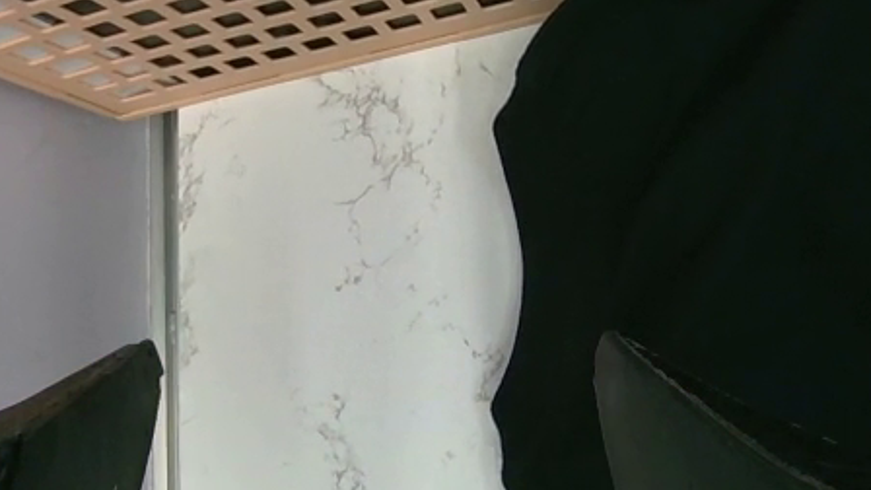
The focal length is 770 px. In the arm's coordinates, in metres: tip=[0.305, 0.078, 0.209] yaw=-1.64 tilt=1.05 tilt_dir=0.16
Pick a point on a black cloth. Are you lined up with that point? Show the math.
Black cloth: at (745, 125)
Where the gripper would land if lowered vertically: (545, 359)
Offset right in the image ≈ 0.082 m
Offset up in the image ≈ 0.087 m
Image right, in the arm's axes = (cos(yaw), sin(yaw)) = (cos(-1.64), sin(-1.64)) = (-0.069, -0.998)
Image up, in the arm's axes = (-sin(yaw), cos(yaw)) = (0.998, -0.069)
Move = offset right × image right + offset up × image up = 0.082 × (-0.069, -0.998) + 0.087 × (0.998, -0.069) = (0.081, -0.088) m
Target = tip + move = (0.305, 0.078) + (0.081, -0.088) = (0.386, -0.010) m
Distance to move = √(0.081² + (-0.088)²) = 0.120 m
Lined up (within 0.02 m)? 0.120 ≥ 0.02, so no
